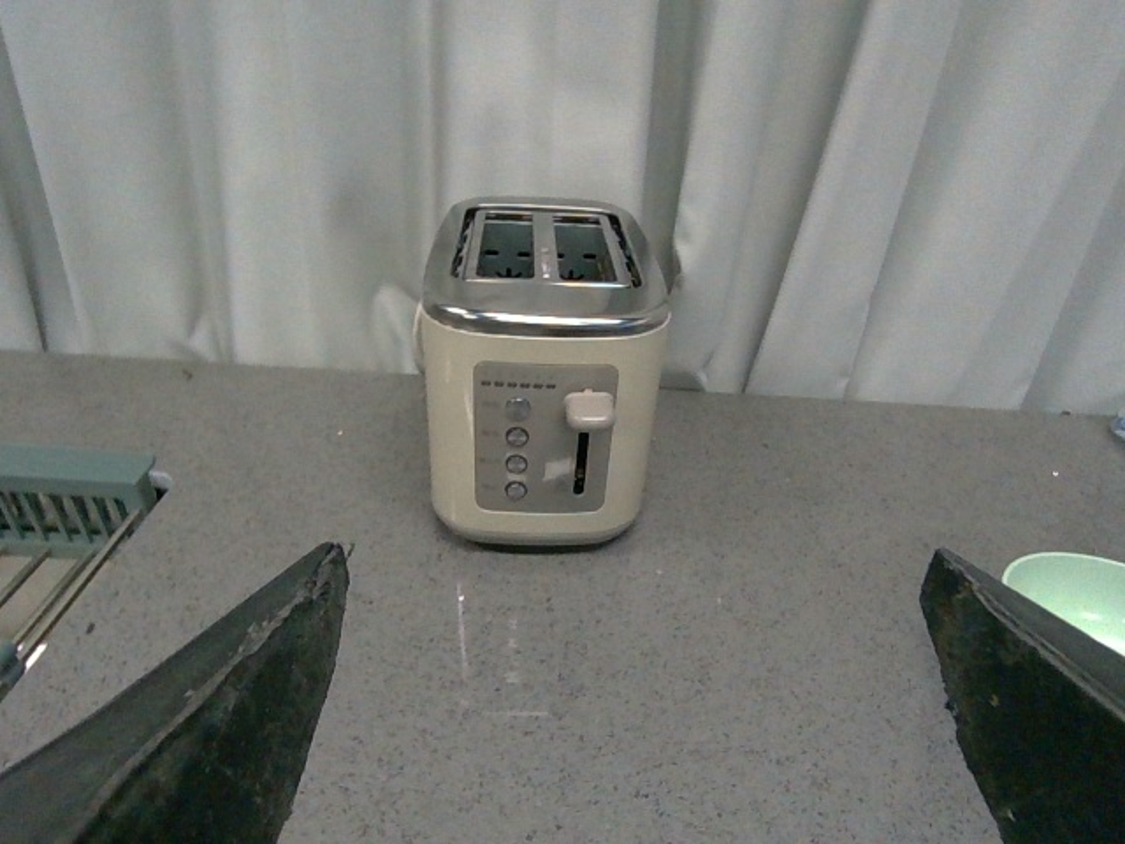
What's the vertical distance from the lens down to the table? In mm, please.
It's 336 millimetres up.
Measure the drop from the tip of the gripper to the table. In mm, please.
The tips are 267 millimetres up.
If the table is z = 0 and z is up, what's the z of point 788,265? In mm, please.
Its height is 143 millimetres.
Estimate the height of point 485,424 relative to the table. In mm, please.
It's 114 millimetres up.
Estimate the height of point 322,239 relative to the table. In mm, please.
Its height is 138 millimetres.
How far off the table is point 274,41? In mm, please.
Its height is 293 millimetres.
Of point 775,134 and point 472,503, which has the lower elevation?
Point 472,503 is lower.
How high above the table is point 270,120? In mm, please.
Its height is 234 millimetres.
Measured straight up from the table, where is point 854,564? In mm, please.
Its height is 0 millimetres.
